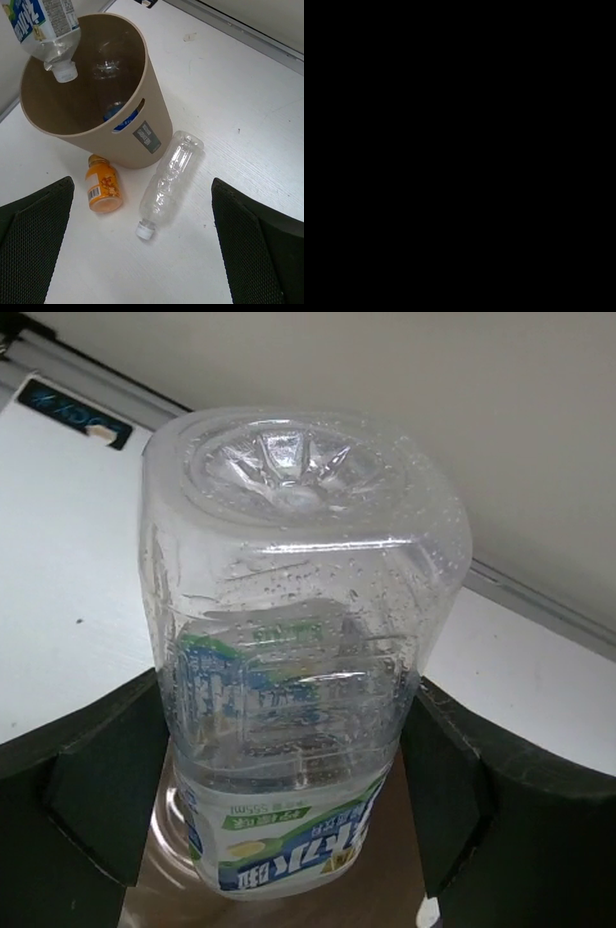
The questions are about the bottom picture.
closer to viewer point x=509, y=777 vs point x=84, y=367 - Point x=509, y=777
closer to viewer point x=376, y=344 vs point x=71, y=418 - Point x=376, y=344
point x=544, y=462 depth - 464 mm
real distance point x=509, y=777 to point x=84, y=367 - 611 mm
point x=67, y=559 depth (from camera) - 470 mm
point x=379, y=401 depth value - 466 mm
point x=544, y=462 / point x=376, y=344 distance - 188 mm
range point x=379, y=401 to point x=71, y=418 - 310 mm
